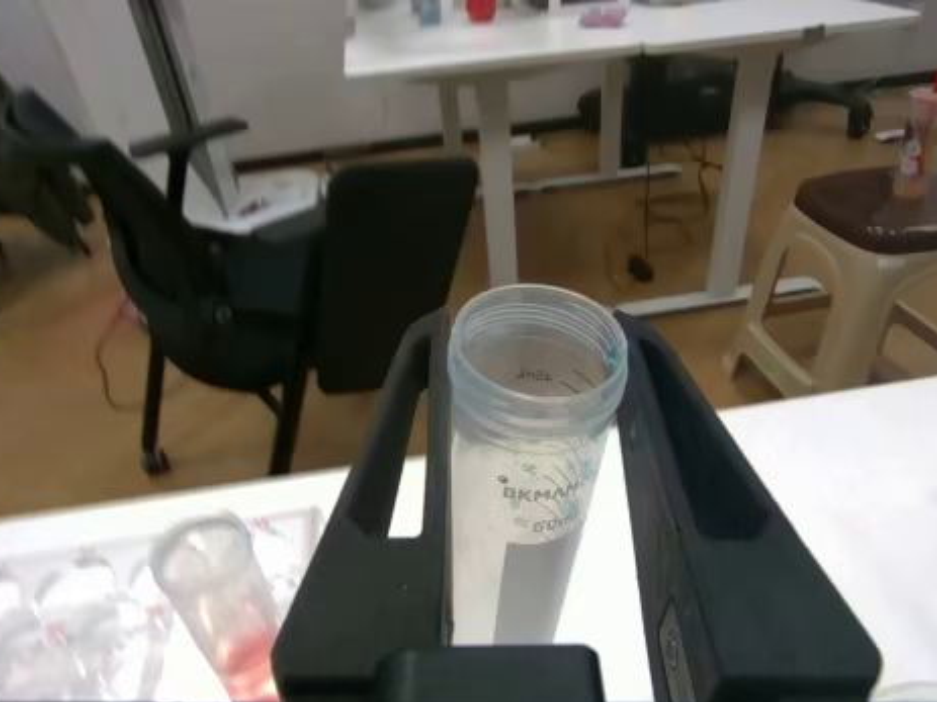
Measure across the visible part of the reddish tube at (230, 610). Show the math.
Actual size ≈ 2.8 cm
Edge pixels: (187, 628), (271, 594)
Size in pixels = √((271 − 187)² + (628 − 594)²) = 91 px
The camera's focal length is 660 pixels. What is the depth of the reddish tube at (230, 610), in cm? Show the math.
Distance from the camera = focal length × actual size ÷ size in pixels = 660 × 2.8 ÷ 91 = 20.3 cm
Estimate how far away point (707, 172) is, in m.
2.522
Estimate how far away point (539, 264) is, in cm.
205.3
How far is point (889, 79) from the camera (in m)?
3.176
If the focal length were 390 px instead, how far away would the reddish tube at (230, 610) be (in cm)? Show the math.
Distance from the camera = focal length × actual size ÷ size in pixels = 390 × 2.8 ÷ 91 = 12.0 cm
